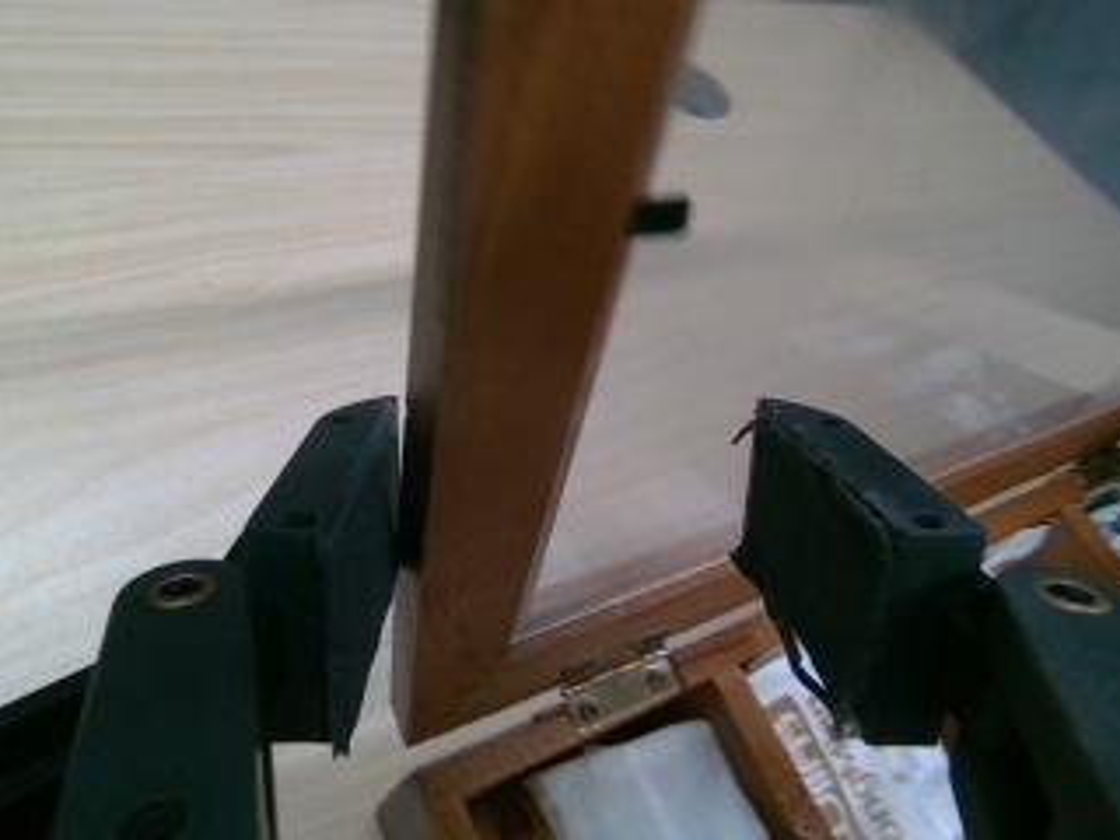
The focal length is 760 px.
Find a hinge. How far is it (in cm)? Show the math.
Position in the image: (624, 684)
Edges: (609, 658), (632, 717)
Apparent size = √((632 − 609)² + (717 − 658)²) = 63 px
Physical size ≈ 1.1 cm
Depth = focal length × physical size / apparent size = 760 × 1.1 / 63 = 13.3 cm
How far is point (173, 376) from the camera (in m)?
0.213
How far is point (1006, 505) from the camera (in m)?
0.203
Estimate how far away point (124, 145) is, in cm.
25.7
